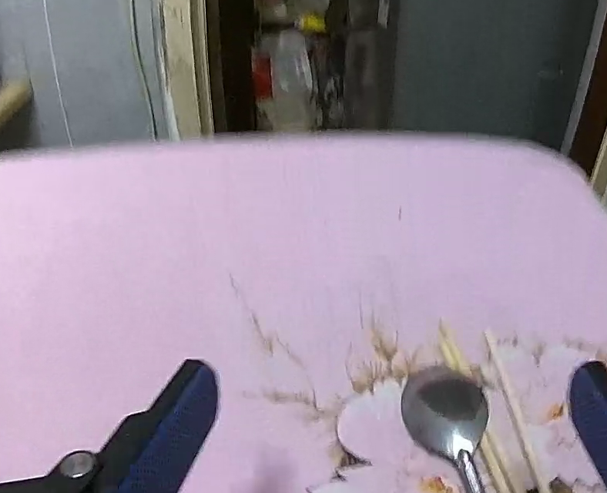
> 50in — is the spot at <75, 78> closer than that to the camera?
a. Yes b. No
a
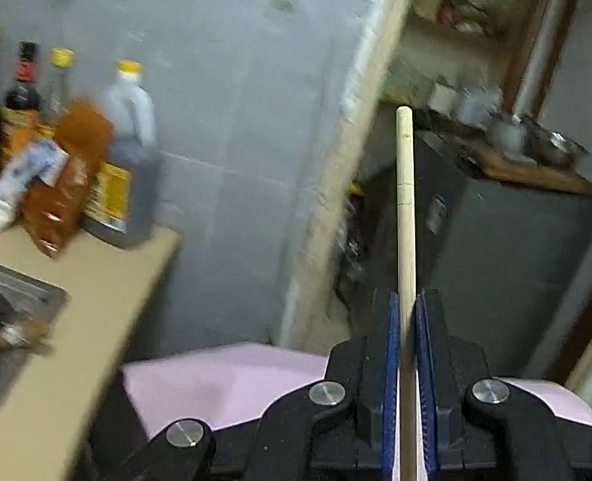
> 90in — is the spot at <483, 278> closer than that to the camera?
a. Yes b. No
a
